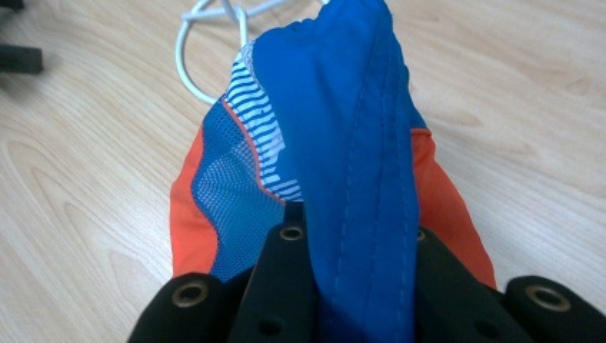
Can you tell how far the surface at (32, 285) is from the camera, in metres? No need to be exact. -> 0.22 metres.
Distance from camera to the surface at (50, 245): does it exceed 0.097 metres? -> yes
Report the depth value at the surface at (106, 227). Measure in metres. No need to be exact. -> 0.23 metres from the camera.
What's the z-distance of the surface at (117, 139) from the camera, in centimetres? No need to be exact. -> Roughly 25 centimetres from the viewpoint.
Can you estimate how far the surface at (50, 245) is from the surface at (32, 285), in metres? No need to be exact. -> Somewhere around 0.03 metres.
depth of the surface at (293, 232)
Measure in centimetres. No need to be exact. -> 8 centimetres or so.
